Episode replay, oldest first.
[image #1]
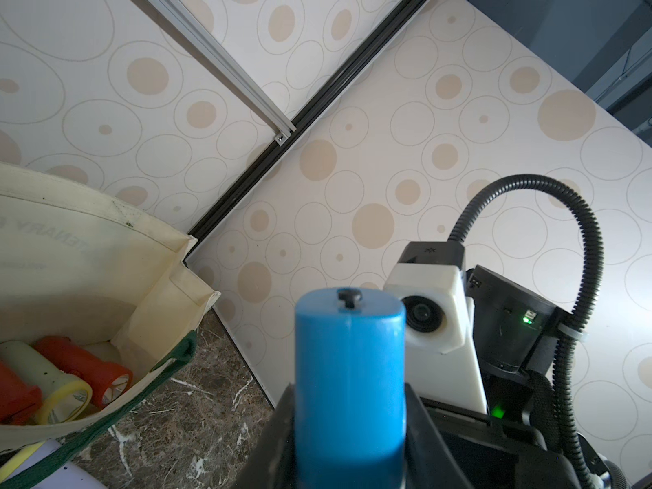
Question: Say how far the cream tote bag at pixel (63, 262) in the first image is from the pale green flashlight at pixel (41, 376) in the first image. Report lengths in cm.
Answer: 12.1 centimeters

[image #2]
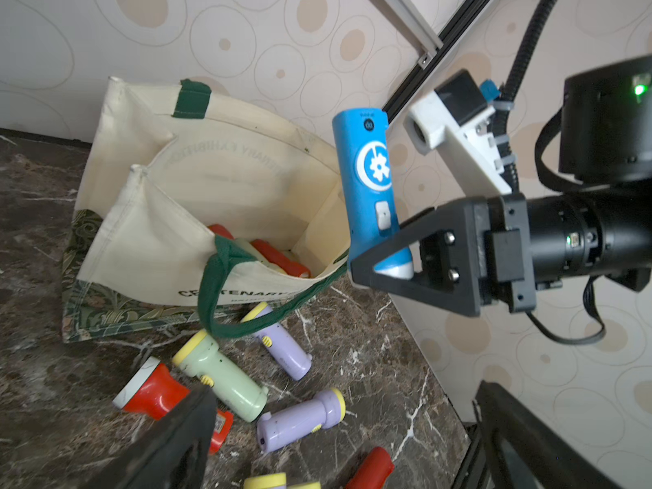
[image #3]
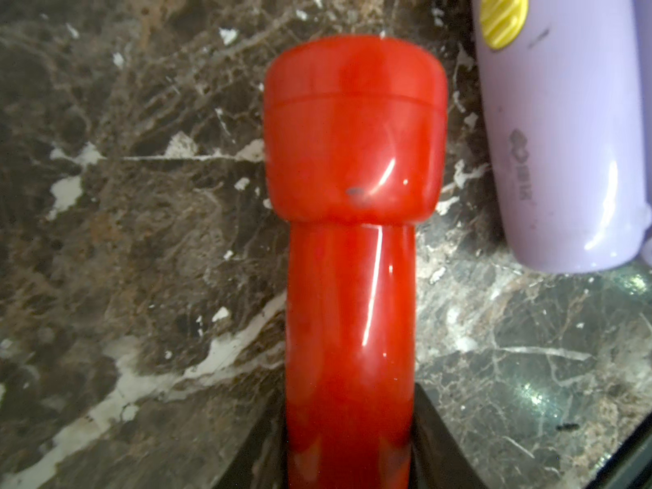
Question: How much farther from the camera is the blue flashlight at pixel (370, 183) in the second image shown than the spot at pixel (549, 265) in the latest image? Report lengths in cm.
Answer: 10.5 centimeters

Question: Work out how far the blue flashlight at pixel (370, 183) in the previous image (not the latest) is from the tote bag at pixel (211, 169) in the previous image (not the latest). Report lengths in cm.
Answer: 27.9 centimeters

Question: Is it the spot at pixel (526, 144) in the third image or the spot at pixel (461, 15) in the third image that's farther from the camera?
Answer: the spot at pixel (461, 15) in the third image

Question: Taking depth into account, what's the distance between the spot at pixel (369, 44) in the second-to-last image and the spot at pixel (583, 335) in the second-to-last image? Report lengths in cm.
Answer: 69.1 centimeters

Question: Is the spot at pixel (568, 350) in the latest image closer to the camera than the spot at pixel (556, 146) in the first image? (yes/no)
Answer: yes

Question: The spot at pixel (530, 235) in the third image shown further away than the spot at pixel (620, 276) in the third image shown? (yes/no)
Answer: no

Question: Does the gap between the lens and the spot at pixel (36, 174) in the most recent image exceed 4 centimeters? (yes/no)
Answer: yes

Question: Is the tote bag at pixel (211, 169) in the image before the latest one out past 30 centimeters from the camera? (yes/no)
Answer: yes

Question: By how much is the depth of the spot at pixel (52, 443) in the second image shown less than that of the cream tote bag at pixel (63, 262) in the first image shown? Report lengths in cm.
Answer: 9.5 centimeters

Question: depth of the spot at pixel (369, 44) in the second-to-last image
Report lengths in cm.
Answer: 56.7 centimeters

